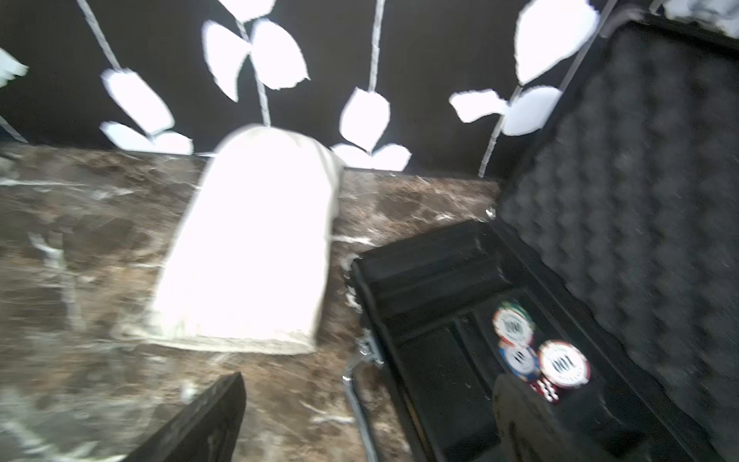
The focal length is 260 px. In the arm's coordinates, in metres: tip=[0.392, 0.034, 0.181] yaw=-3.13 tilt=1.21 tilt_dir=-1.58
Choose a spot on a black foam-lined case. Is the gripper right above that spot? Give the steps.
Black foam-lined case: at (648, 179)
Going straight down, the gripper lands at: (356, 445)
Offset right in the picture ≈ 0.235 m
Offset up in the picture ≈ 0.152 m
Picture right, in the arm's axes = (cos(yaw), sin(yaw)) = (cos(-3.13), sin(-3.13)) = (-1.000, -0.012)
Picture up, in the arm's axes = (-sin(yaw), cos(yaw)) = (0.012, -1.000)
Move = offset right × picture right + offset up × picture up = 0.235 × (-1.000, -0.012) + 0.152 × (0.012, -1.000) = (-0.233, -0.155) m
Target = tip + move = (0.392, 0.034) + (-0.233, -0.155) = (0.159, -0.121) m
Distance to move = √((-0.233)² + (-0.155)²) = 0.280 m
Lined up (within 0.02 m)? 0.280 ≥ 0.02, so no
